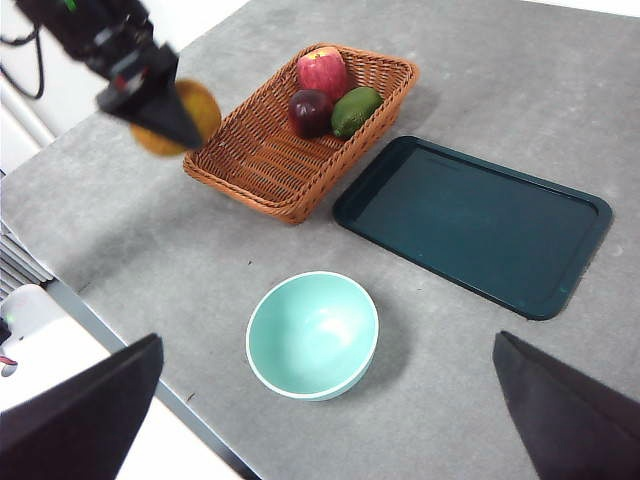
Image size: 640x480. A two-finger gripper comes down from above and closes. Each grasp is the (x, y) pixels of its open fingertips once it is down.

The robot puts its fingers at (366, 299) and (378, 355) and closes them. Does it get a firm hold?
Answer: No

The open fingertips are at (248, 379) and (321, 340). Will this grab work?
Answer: Yes

